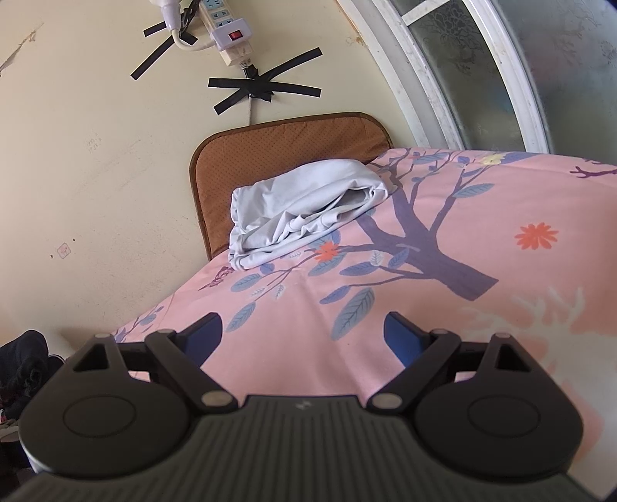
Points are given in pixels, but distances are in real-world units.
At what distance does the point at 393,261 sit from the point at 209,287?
26.7 centimetres

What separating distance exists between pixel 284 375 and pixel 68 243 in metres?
0.526

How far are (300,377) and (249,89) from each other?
1.518 feet

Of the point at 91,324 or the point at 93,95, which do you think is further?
the point at 91,324

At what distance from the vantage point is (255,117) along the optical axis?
0.467 metres

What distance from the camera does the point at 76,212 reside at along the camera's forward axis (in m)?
0.427

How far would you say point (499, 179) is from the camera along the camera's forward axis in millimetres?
227

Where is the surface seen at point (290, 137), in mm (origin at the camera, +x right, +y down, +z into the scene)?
(-16, -192, 474)

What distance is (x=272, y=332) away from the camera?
0.226m

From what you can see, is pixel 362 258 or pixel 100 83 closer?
pixel 362 258

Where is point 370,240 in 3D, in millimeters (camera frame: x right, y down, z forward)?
(68, -8, 271)

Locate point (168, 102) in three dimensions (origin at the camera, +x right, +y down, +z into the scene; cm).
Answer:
(-23.0, -25.6, 42.4)

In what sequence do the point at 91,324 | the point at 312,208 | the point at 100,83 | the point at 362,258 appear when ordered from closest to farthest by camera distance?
the point at 362,258 < the point at 312,208 < the point at 100,83 < the point at 91,324

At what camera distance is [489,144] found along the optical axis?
0.422 metres

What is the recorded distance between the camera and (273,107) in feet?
1.541

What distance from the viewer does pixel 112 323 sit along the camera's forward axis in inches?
19.56

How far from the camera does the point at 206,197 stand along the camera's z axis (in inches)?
18.60

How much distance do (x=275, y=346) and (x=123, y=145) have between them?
44.7cm

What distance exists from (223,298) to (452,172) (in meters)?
0.307

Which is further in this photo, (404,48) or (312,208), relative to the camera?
(404,48)

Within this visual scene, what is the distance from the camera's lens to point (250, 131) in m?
0.459

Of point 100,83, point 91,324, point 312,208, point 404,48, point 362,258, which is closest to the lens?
point 362,258

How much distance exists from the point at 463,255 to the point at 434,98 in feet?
1.427
